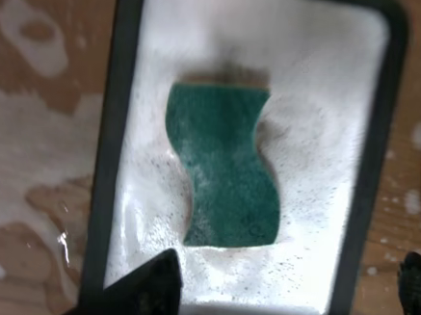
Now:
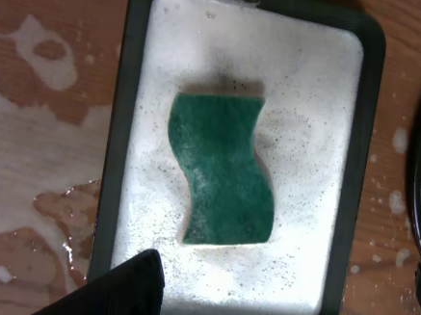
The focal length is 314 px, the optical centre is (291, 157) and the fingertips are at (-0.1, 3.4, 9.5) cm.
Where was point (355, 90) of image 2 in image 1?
[374, 78]
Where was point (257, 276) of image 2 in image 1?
[263, 279]
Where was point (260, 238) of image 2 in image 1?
[266, 240]
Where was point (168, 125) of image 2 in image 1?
[165, 117]
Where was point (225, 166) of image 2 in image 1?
[226, 165]
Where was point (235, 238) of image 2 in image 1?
[239, 240]
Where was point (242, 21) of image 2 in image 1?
out of view
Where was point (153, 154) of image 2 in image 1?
[150, 147]
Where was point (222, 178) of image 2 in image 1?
[223, 177]
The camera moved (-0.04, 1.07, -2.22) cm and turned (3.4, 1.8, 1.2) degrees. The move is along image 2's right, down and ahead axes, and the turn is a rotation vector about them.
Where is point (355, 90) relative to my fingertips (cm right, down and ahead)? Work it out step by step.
In image 1: (374, 78)
Lens distortion: small
With the camera's turn undone = (374, 78) rotated by (-3.4, -1.8, -1.2) degrees = (361, 96)
Shift in x = 361 - 355 = 6 px, too small to triangulate
Depth: about 26.9 cm
Right of the camera = (x - centre x) * depth / focal length = (355 - 291) * 26.9 / 314 = 5.5 cm
Down from the camera = (y - centre y) * depth / focal length = (90 - 157) * 26.9 / 314 = -5.7 cm
From the fingertips = (right, down, depth) - fingertips = (5.5, -5.7, 26.9) - (-0.1, 3.4, 9.5) = (5.6, -9.1, 17.4) cm
Would the fingertips close on that exact spot? no
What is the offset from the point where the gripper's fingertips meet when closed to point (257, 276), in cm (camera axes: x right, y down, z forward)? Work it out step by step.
In image 1: (263, 279)
Lens distortion: small
With the camera's turn undone = (263, 279) rotated by (-3.4, -1.8, -1.2) degrees = (255, 302)
Shift in y = 302 - 276 = 26 px
Pixels from centre = 302 - 157 = 145 px
Depth = (focal length * move down - pixels from centre * move ahead) / shift = (314 * 1.07 - 145 * (-2.22)) / 26 = (335.98 - (-321.9)) / 26 = 657.88 / 26 = 25.3 cm
Right of the camera = (x - centre x) * depth / focal length = (257 - 291) * 25.3 / 314 = -2.7 cm
Down from the camera = (y - centre y) * depth / focal length = (276 - 157) * 25.3 / 314 = 9.6 cm
From the fingertips = (right, down, depth) - fingertips = (-2.7, 9.6, 25.3) - (-0.1, 3.4, 9.5) = (-2.6, 6.2, 15.8) cm
Would the fingertips close on that exact spot? no
